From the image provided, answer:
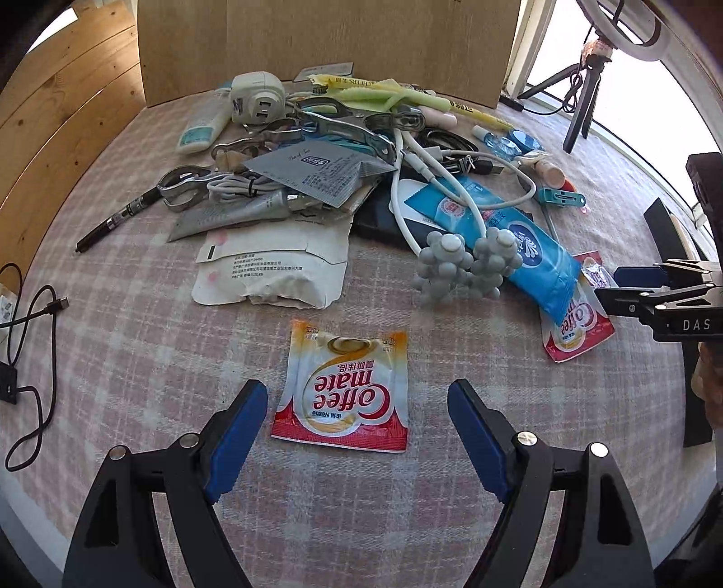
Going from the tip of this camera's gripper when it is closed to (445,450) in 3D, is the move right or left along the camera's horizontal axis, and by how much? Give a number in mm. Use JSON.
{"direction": "right", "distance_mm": 44}

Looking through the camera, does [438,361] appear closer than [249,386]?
No

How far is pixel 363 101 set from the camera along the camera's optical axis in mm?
194

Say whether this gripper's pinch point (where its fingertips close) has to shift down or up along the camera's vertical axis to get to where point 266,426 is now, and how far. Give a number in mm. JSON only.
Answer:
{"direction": "down", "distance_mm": 23}

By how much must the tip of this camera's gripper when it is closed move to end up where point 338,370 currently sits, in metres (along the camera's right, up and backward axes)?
(-0.008, 0.005, 0.003)

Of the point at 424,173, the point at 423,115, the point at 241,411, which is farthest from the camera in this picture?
the point at 423,115

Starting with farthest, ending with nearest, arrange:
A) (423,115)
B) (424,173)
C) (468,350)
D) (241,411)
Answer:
(423,115), (424,173), (468,350), (241,411)

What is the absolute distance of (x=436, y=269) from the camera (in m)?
0.111

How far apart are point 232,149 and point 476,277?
0.684 feet

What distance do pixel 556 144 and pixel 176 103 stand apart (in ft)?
1.840

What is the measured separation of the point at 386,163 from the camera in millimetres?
165

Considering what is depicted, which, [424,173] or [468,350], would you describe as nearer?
[468,350]

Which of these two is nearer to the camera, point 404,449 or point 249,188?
point 404,449

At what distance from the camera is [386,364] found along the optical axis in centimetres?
12.8

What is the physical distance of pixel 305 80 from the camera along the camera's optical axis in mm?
221

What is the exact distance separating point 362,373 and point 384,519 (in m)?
0.075

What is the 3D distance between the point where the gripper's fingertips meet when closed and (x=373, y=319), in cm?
3.3

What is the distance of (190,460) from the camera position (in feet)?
0.197

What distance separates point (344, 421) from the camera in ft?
0.400

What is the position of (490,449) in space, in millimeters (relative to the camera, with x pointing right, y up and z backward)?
(41, -44, -71)

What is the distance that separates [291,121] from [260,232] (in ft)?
0.341

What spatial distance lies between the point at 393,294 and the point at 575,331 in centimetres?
13.0

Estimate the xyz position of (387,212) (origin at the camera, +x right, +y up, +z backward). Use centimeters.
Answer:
(1.9, 5.7, -16.1)

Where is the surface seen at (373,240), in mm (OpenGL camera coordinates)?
(10, 40, -165)

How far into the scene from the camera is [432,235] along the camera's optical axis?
0.115 m

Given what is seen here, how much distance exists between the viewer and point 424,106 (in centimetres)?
19.8

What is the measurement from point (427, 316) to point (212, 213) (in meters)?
0.148
